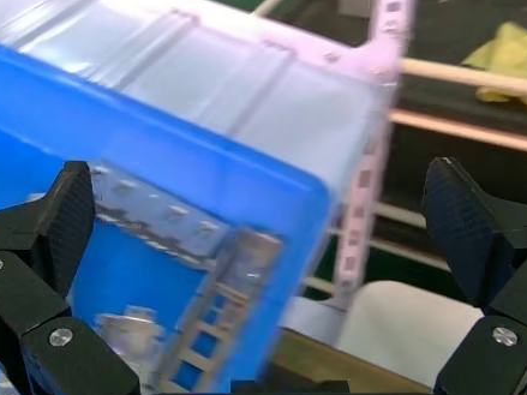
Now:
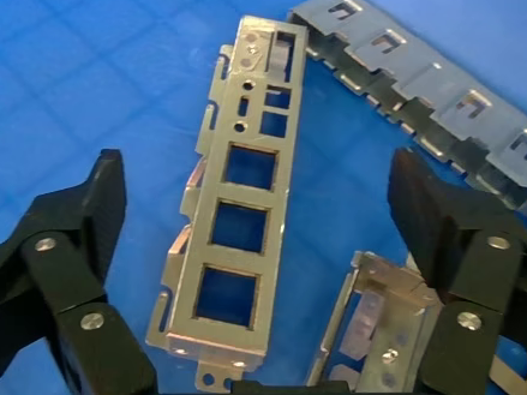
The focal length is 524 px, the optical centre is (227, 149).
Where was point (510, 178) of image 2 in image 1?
[192, 253]
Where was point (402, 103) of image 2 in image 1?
[133, 224]
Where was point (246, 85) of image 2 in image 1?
hidden
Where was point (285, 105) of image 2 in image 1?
hidden
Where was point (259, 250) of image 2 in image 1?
hidden
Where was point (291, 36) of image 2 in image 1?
hidden
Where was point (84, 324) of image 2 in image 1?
on the gripper
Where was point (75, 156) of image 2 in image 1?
out of view
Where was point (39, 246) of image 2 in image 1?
on the gripper
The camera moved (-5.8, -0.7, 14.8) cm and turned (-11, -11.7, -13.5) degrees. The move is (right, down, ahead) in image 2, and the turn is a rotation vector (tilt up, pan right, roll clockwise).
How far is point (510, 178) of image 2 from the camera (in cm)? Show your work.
In image 1: (192, 253)
Lens distortion: small
Without the rotation = (192, 253) rotated by (11, 11.7, 13.5) degrees = (287, 154)
Shift in x = 287 - 510 = -223 px
Pixels from centre = 287 - 227 = 60 px
Depth = (focal length · move right - pixels from centre · move ahead) / shift = (524 · (-5.8) - 60 · 14.8) / (-223) = (-3039.2 - 888) / (-223) = -3927.2 / (-223) = 17.6 cm
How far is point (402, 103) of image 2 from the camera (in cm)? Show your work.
In image 1: (133, 224)
Lens distortion: small
Without the rotation = (133, 224) rotated by (11, 11.7, 13.5) degrees = (238, 112)
Shift in x = 238 - 402 = -164 px
Pixels from centre = 238 - 227 = 11 px
Depth = (focal length · move right - pixels from centre · move ahead) / shift = (524 · (-5.8) - 11 · 14.8) / (-164) = (-3039.2 - 162.8) / (-164) = -3202 / (-164) = 19.5 cm
